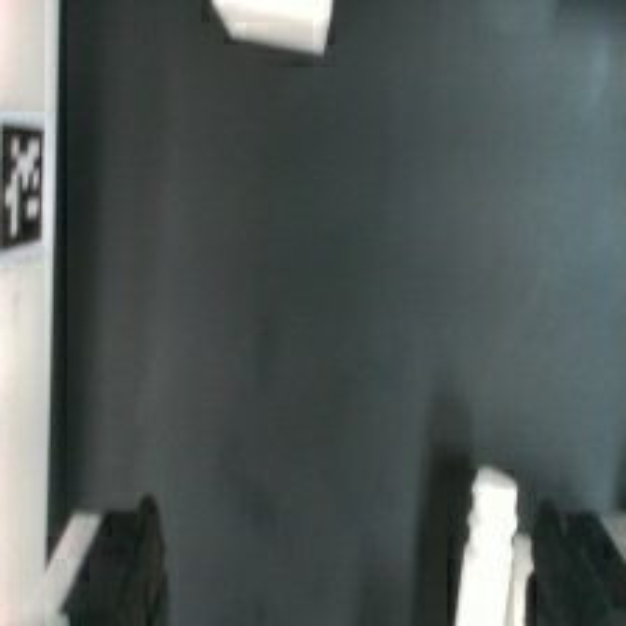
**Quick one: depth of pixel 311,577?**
approx. 0.163 m

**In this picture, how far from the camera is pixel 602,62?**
approx. 0.146 m

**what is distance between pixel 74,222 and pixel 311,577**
approx. 0.108 m

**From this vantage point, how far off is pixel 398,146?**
approx. 0.148 m

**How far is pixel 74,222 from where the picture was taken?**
approx. 0.148 m

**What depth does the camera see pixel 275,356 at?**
approx. 0.154 m

